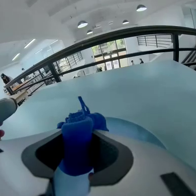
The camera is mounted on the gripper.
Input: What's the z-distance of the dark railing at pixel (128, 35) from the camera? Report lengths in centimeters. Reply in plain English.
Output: Its depth is about 53.1 cm.
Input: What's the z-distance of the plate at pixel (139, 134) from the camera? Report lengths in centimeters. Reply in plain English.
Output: Its depth is about 14.4 cm.
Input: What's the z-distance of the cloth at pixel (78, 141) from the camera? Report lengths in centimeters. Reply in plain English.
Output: Its depth is about 8.1 cm.
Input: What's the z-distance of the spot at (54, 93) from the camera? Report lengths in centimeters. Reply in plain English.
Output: Its depth is about 42.6 cm.
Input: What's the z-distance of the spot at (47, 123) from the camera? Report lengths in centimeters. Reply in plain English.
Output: Its depth is about 23.3 cm.
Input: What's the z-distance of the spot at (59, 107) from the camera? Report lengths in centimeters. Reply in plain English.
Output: Its depth is about 30.0 cm.
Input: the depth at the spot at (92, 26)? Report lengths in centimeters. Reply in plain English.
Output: 460.4 cm.
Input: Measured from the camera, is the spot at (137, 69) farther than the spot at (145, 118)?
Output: Yep
